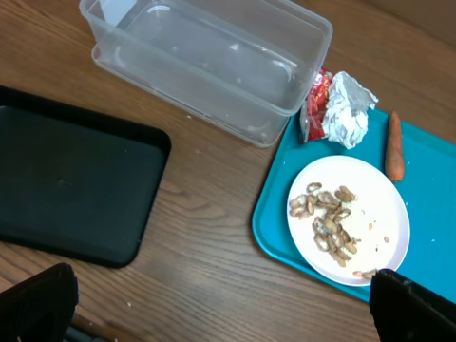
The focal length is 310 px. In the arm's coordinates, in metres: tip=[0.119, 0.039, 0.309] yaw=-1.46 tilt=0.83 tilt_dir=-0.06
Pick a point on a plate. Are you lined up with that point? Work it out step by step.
Plate: pixel (377, 222)
Spot straight below the gripper: (176, 284)
Offset right in the image ≈ 0.285 m
Offset up in the image ≈ 0.087 m
Image right, in the arm's axes = (cos(yaw), sin(yaw)) = (cos(-1.46), sin(-1.46)) = (0.111, -0.994)
Image up, in the arm's axes = (-sin(yaw), cos(yaw)) = (0.994, 0.111)
Move = offset right × image right + offset up × image up = 0.285 × (0.111, -0.994) + 0.087 × (0.994, 0.111) = (0.118, -0.274) m
Target = tip + move = (0.119, 0.039) + (0.118, -0.274) = (0.237, -0.235) m
Length of the move = √(0.118² + (-0.274)²) = 0.298 m
Lined up (within 0.02 m)? 0.298 ≥ 0.02, so no
